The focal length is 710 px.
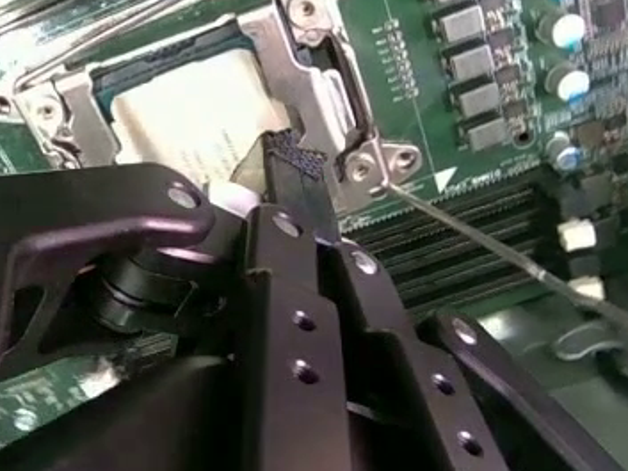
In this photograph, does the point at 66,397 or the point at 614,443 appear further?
the point at 66,397

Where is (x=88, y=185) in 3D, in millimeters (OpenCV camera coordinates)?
(-34, -7, 101)

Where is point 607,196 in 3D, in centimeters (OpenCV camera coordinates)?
(8.1, -1.1, 20.7)

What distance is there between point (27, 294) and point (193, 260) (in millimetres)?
28

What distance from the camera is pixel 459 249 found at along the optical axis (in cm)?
21.4

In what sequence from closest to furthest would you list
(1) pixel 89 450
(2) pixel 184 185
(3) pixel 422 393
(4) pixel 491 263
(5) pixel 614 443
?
1. (1) pixel 89 450
2. (3) pixel 422 393
3. (2) pixel 184 185
4. (5) pixel 614 443
5. (4) pixel 491 263

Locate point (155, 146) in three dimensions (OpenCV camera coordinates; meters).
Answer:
(-0.041, -0.023, 0.177)

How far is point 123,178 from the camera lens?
0.109m

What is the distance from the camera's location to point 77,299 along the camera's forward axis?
106 mm

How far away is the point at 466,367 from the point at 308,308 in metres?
0.032

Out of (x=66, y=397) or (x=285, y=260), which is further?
(x=66, y=397)

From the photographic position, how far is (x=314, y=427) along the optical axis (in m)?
0.076

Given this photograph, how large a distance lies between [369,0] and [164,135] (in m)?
0.060

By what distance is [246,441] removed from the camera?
70 millimetres

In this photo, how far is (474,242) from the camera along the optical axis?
212mm

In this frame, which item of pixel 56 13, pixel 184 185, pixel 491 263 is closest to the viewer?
pixel 184 185

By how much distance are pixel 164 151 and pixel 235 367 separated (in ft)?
0.340

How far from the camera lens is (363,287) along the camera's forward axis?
0.388 ft

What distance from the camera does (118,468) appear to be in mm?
67

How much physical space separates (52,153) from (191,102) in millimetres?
42

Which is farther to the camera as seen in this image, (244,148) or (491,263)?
(491,263)

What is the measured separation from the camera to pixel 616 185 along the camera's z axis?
21.1cm

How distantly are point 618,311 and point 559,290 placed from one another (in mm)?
20
